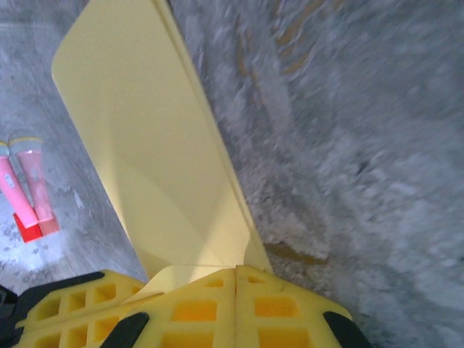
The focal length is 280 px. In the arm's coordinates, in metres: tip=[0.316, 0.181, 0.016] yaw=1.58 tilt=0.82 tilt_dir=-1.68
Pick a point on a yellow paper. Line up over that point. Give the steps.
Yellow paper: at (126, 79)
Where the gripper would land: (241, 277)
Error right in the picture ≈ -0.052 m
Error up in the picture ≈ 0.063 m
Picture right, in the arm's axes = (cos(yaw), sin(yaw)) = (cos(1.58), sin(1.58)) = (-0.009, 1.000)
Picture up, in the arm's axes = (-sin(yaw), cos(yaw)) = (-1.000, -0.009)
Move = error right * picture right + error up * picture up = -0.052 * (-0.009, 1.000) + 0.063 * (-1.000, -0.009) = (-0.063, -0.053) m
Goal = tip + move = (0.316, 0.181) + (-0.063, -0.053) = (0.253, 0.128) m
Length of the move = sqrt((-0.063)^2 + (-0.053)^2) = 0.082 m
Lined up before moving (within 0.02 m)? 0.082 >= 0.02, so no
